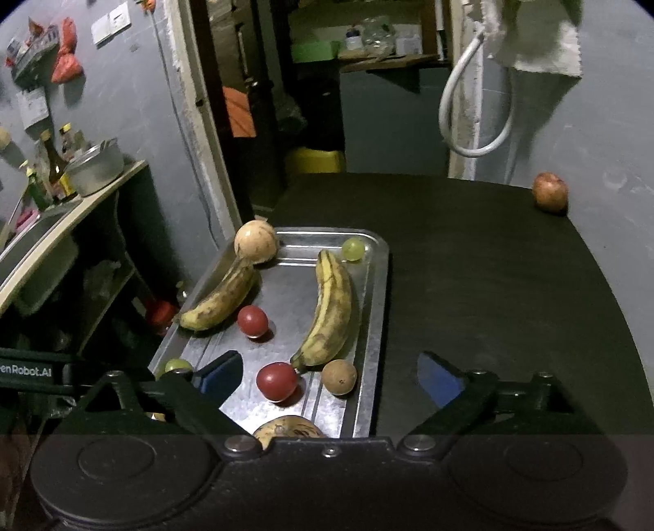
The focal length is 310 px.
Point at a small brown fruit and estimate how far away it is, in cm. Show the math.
Position in the image: (338, 377)
Edges: (332, 395), (344, 360)
Span in pixels = sqrt((344 - 332)^2 + (395 - 360)^2) = 37 px
Physical span ≈ 2.9 cm
Depth = focal length * physical span / span in pixels = 310 * 2.9 / 37 = 24.3 cm
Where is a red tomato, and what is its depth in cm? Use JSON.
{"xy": [277, 382], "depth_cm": 22.1}
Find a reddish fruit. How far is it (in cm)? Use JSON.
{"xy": [550, 191], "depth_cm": 36.5}
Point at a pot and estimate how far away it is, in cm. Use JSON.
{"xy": [96, 168], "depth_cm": 64.9}
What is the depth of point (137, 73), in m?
0.613
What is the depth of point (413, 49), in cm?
137.4
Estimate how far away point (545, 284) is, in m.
0.292
